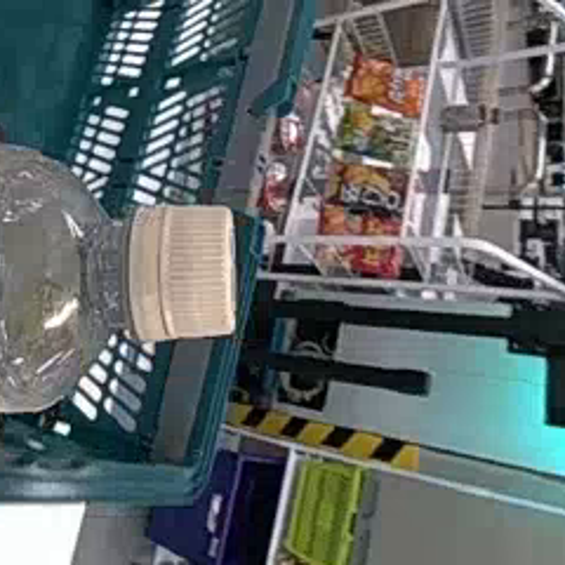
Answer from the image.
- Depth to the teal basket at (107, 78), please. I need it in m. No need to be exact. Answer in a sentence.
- It's 0.49 meters away.
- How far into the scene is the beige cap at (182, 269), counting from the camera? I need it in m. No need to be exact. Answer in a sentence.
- It's roughly 0.12 meters from the lens.
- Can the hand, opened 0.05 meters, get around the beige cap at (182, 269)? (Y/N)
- Y
